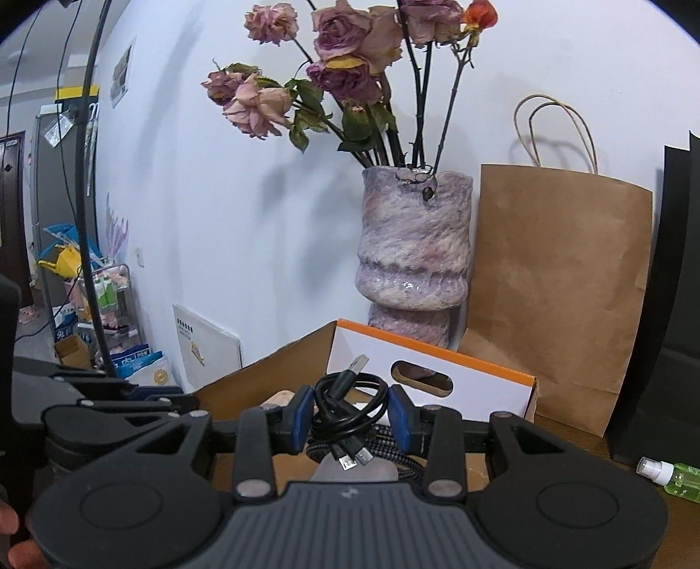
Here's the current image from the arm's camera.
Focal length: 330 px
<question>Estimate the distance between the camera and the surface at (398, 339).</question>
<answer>13.1 in</answer>
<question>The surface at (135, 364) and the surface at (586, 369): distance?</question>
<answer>59.6 in</answer>
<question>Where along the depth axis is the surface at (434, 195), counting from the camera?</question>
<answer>11.8 in</answer>
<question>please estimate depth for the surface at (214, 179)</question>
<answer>28.2 in</answer>
